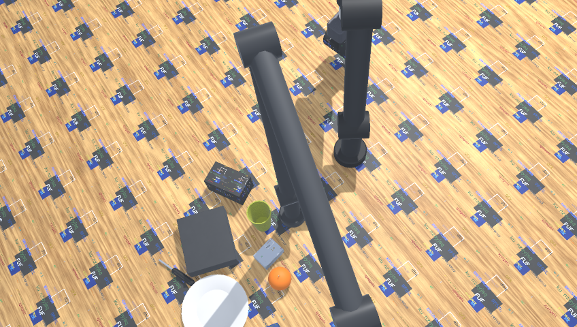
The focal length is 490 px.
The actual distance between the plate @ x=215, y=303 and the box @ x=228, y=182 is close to 0.35 m.
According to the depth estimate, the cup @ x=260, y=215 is 1.47 m from the camera.
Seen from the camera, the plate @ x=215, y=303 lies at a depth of 1.38 m.
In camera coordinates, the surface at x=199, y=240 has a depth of 1.41 m.
